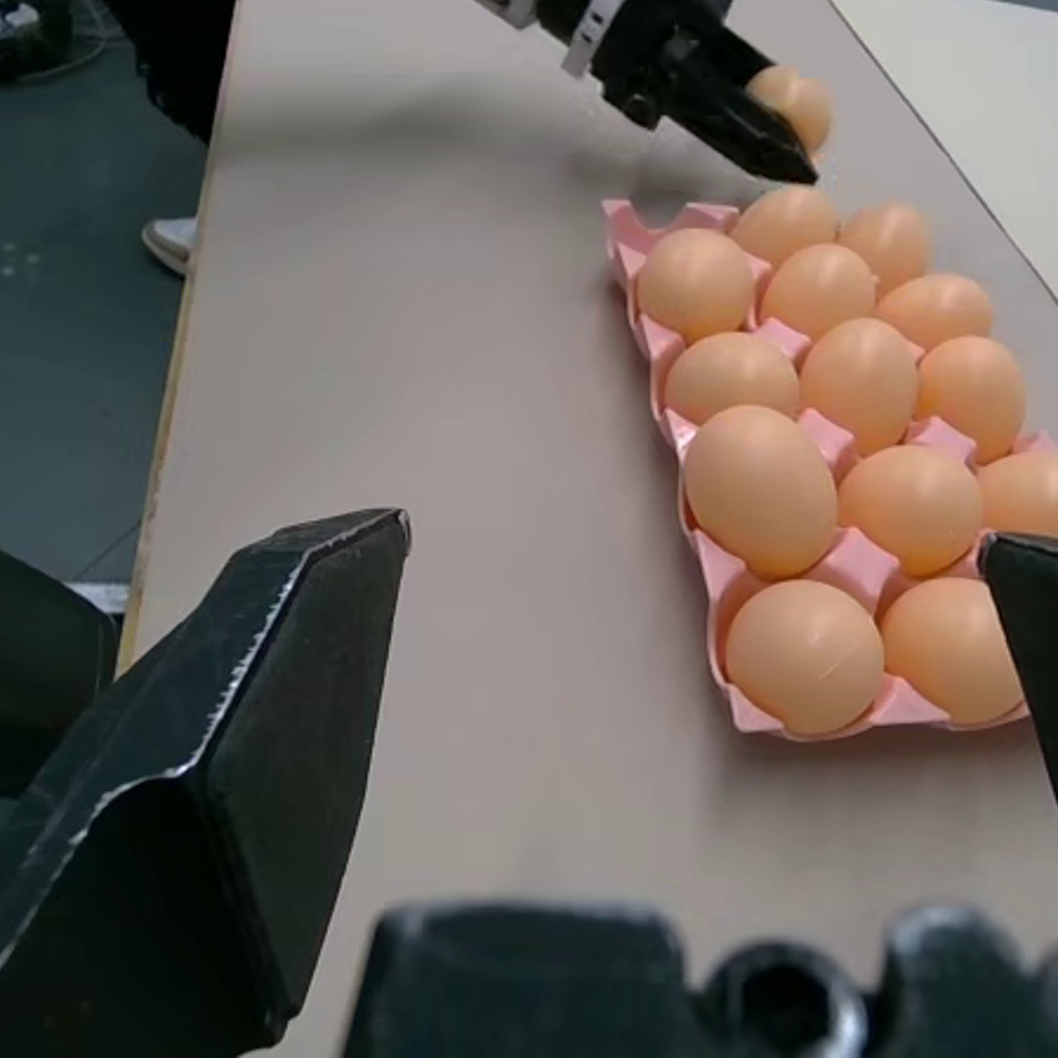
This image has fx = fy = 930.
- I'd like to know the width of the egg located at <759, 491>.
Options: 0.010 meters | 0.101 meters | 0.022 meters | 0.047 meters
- 0.047 meters
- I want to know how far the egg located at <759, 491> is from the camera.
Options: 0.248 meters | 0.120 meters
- 0.248 meters
